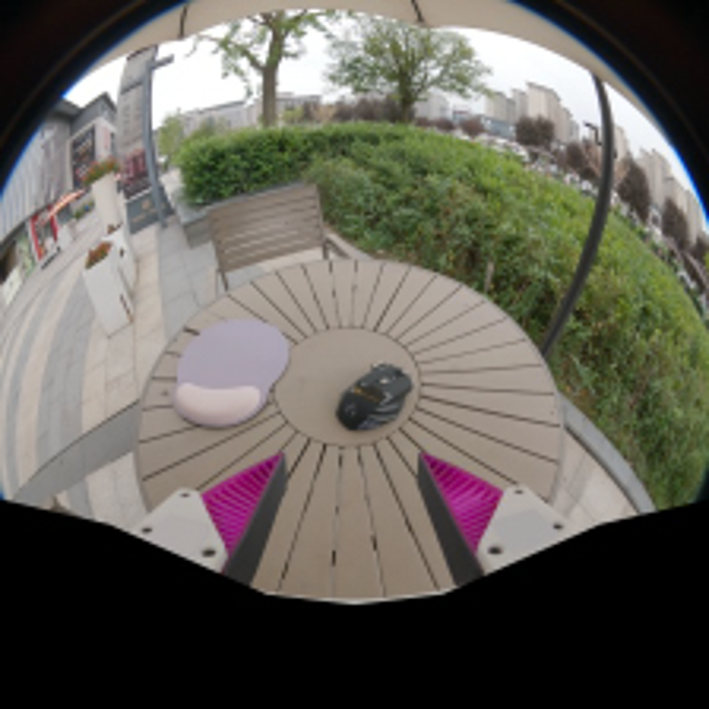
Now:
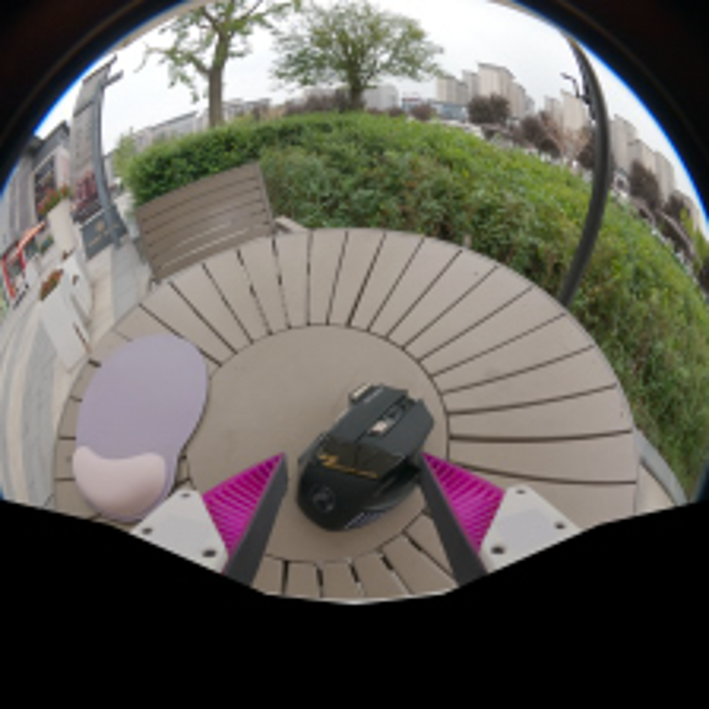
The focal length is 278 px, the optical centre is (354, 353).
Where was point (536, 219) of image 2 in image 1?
[552, 256]
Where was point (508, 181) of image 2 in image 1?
[534, 216]
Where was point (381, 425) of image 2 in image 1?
[384, 380]
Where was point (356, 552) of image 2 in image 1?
[362, 442]
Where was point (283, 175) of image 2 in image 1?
[332, 183]
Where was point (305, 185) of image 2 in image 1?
[352, 197]
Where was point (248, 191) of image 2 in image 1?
[305, 207]
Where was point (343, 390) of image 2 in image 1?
[368, 362]
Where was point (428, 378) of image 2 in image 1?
[415, 366]
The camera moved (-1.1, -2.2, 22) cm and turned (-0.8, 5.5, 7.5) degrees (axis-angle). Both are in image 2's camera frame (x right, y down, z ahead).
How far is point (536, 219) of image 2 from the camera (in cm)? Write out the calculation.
In image 1: (552, 256)
Lens distortion: too large to triangulate
Depth by eye ≈ 105.1 cm
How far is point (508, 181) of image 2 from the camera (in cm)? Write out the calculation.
In image 1: (534, 216)
Lens distortion: too large to triangulate
Depth by eye ≈ 124.7 cm
